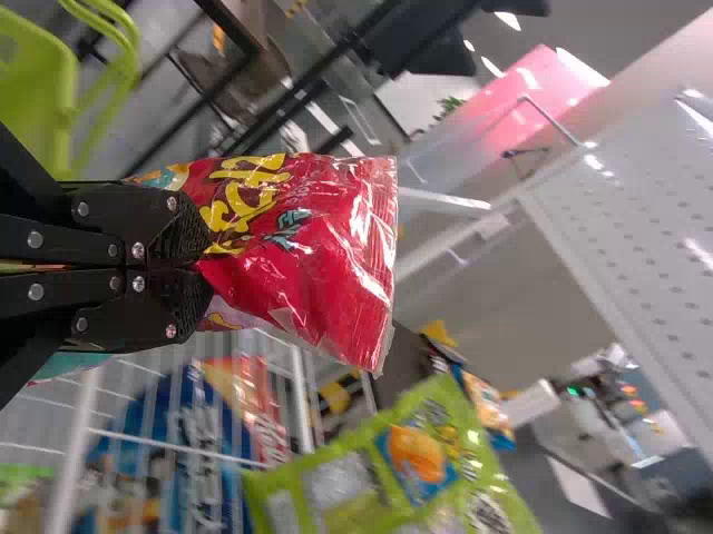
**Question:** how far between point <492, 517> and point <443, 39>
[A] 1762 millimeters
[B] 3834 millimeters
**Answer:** A

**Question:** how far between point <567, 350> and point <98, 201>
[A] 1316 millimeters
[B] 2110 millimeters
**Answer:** B

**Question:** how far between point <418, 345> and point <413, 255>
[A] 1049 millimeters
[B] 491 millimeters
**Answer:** A

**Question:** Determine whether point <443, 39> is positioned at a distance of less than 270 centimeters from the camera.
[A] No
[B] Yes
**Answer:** B

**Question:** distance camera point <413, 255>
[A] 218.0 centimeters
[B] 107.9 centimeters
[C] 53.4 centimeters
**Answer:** C

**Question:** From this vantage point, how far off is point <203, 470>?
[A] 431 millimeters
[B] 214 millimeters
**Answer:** A

